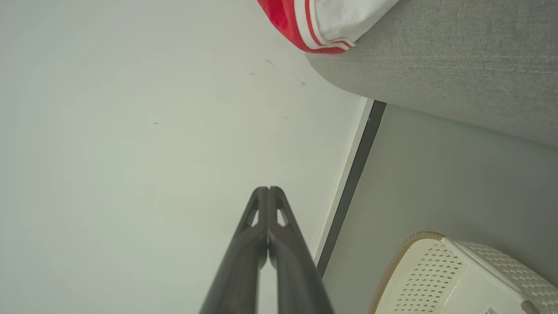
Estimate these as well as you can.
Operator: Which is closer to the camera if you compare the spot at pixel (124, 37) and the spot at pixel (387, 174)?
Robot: the spot at pixel (124, 37)
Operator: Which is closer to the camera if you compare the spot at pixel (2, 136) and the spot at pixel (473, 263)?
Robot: the spot at pixel (473, 263)
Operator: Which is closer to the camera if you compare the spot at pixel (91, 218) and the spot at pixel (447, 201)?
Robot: the spot at pixel (447, 201)
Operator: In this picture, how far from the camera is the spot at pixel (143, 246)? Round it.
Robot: 73 cm
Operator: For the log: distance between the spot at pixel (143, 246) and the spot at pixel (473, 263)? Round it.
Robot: 80 cm
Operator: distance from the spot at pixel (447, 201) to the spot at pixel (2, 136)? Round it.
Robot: 99 cm
